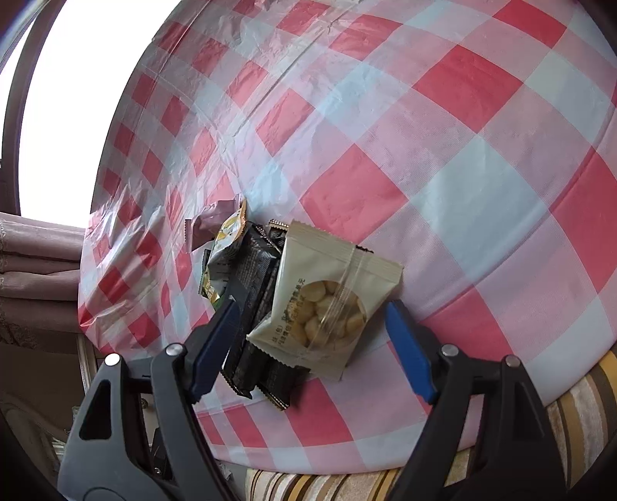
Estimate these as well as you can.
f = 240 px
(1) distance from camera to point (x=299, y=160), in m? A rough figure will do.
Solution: 0.17
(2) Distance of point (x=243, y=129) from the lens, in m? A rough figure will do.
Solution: 0.23
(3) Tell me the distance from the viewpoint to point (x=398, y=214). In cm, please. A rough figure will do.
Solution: 12
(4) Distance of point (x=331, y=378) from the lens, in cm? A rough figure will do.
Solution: 13
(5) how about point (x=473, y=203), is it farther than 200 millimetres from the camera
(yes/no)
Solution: No
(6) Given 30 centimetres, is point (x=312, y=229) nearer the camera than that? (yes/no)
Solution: Yes
